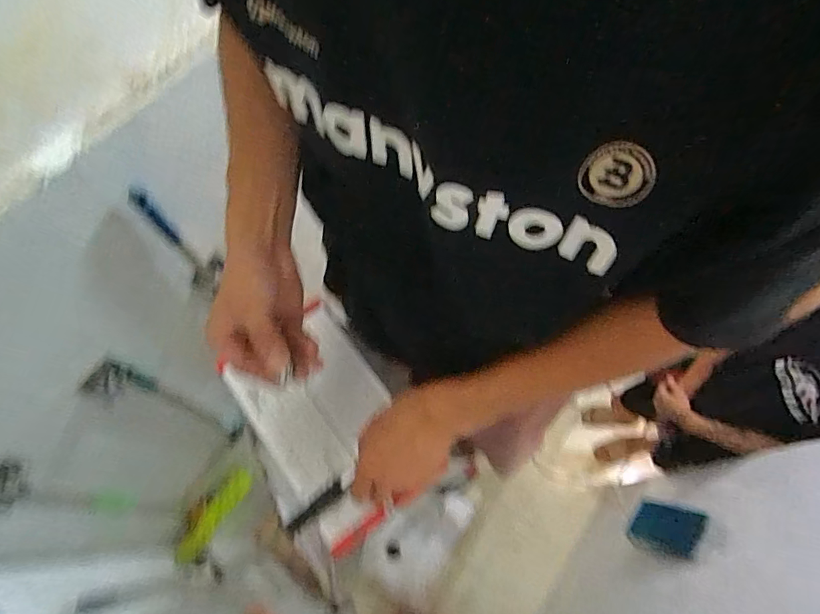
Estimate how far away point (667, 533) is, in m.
1.217
